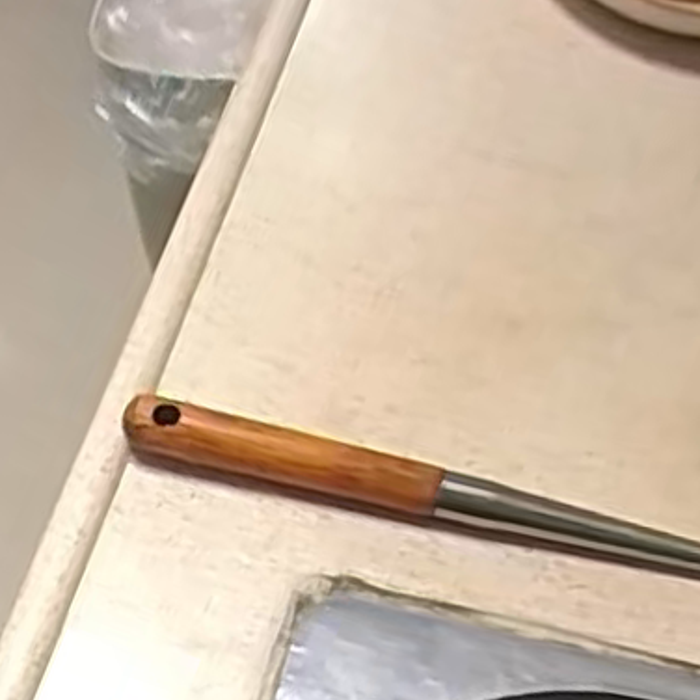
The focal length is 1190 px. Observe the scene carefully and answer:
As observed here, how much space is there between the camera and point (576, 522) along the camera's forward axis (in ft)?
1.474

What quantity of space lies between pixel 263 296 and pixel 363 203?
0.250 feet

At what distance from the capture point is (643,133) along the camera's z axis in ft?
2.054

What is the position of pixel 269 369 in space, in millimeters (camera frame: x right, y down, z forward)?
(-34, 8, 498)

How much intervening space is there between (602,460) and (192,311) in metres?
0.181

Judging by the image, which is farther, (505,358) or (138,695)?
(505,358)

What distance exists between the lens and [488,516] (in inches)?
17.76

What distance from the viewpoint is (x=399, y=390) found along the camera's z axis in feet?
1.634

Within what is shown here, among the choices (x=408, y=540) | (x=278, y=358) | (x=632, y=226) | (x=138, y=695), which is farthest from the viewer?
(x=632, y=226)

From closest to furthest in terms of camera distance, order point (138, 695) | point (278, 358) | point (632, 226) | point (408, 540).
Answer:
point (138, 695) → point (408, 540) → point (278, 358) → point (632, 226)

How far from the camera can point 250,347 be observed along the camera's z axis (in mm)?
508

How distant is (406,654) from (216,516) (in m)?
0.089

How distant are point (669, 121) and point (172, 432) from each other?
0.327 meters

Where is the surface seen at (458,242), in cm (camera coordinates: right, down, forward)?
(4.9, -4.8, 56.2)

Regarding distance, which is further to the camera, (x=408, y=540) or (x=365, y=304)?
(x=365, y=304)

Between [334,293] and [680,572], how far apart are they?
192 mm

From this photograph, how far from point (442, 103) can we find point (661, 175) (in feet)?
0.406

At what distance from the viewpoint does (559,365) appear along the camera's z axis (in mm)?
507

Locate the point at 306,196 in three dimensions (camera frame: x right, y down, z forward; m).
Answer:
(-0.021, -0.071, 0.573)

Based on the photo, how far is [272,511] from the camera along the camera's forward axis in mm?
451

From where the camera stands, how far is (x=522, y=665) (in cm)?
42.4

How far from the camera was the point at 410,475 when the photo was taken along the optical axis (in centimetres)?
44.7

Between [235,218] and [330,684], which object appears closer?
[330,684]
